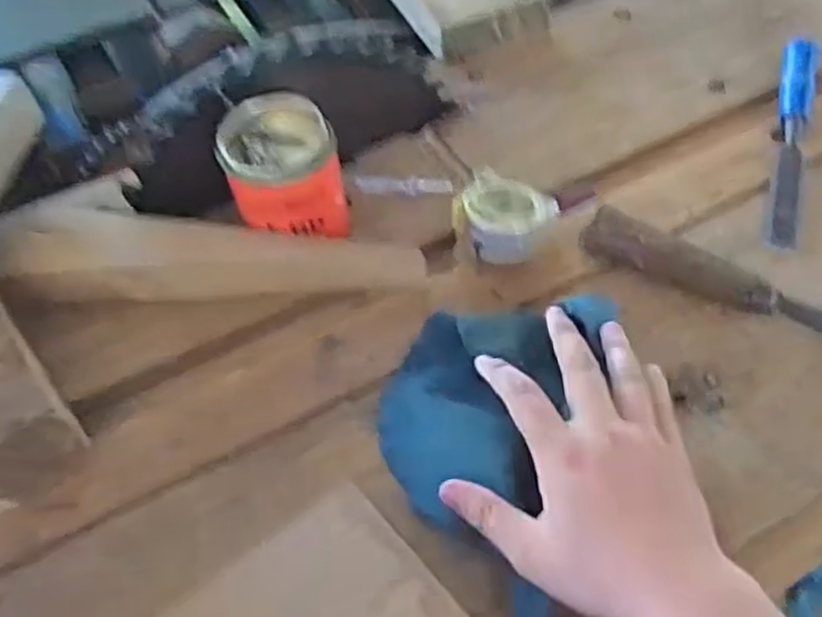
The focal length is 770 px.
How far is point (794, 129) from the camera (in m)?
0.592
